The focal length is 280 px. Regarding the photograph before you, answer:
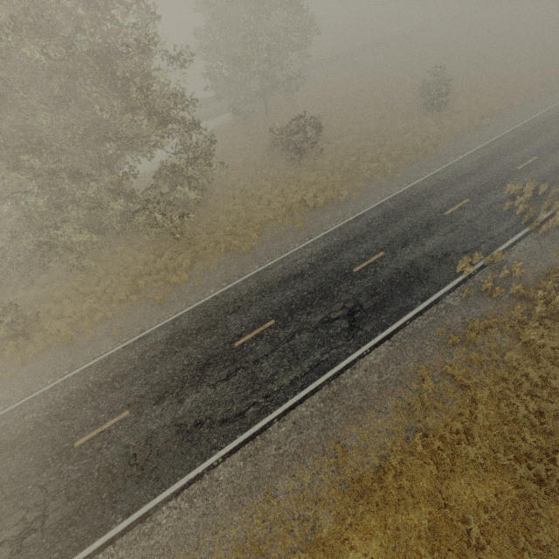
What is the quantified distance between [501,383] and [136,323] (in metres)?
17.1

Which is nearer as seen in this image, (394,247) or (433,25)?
(394,247)

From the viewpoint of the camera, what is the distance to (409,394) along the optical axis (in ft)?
36.6

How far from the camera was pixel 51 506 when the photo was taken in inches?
397

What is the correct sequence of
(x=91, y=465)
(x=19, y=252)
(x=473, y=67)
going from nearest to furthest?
(x=91, y=465)
(x=19, y=252)
(x=473, y=67)

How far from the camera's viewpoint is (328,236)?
17500 mm

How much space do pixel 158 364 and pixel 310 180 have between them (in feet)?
55.6

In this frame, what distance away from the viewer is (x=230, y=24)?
25188mm

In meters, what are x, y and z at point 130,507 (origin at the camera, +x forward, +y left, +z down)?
(9.81, 5.23, 8.02)

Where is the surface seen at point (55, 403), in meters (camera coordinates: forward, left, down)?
(12.67, 10.16, 5.60)

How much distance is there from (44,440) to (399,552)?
45.4 ft

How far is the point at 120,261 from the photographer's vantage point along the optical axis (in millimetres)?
18641

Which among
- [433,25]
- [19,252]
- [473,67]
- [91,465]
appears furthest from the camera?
[433,25]

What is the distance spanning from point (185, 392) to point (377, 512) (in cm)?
833

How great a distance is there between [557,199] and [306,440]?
20.3m

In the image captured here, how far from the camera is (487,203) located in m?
17.4

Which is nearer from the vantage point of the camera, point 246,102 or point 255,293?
point 255,293

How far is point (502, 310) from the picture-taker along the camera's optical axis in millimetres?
12953

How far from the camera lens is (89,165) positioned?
15742 mm

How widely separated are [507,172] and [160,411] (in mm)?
25405

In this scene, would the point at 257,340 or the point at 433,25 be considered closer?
the point at 257,340
